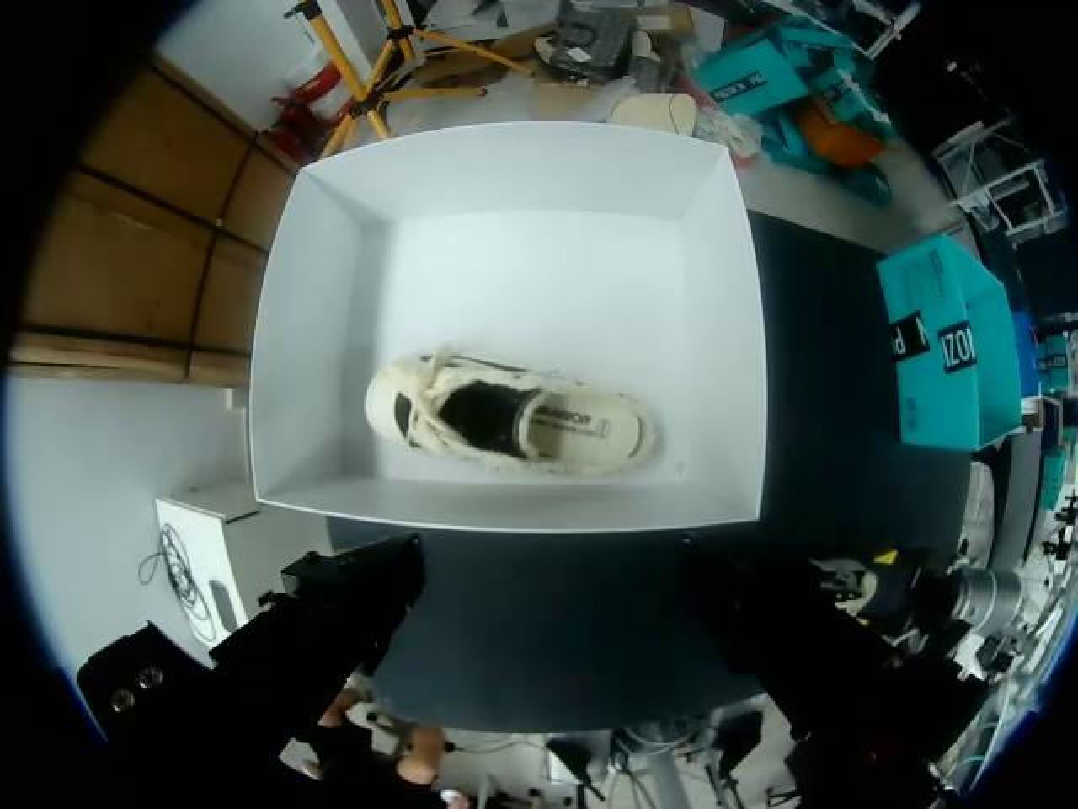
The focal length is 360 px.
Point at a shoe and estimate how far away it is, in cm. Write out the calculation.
Position in the image: (443, 403)
Endpoints: (497, 467), (522, 369)
Span in the image = sqrt((522 - 497)^2 + (467 - 369)^2) = 101 px
Physical span: about 7.7 cm
Depth = focal length * physical span / span in the image = 360 * 7.7 / 101 = 27.4 cm
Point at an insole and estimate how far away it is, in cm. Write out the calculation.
Position in the image: (578, 428)
Endpoints: (581, 462), (589, 395)
Span in the image = sqrt((589 - 581)^2 + (462 - 395)^2) = 67 px
Physical span: about 6.0 cm
Depth = focal length * physical span / span in the image = 360 * 6.0 / 67 = 32.2 cm
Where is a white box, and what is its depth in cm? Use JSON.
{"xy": [581, 251], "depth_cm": 34.4}
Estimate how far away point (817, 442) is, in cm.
34.4
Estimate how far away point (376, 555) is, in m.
0.081
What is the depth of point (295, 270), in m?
0.238
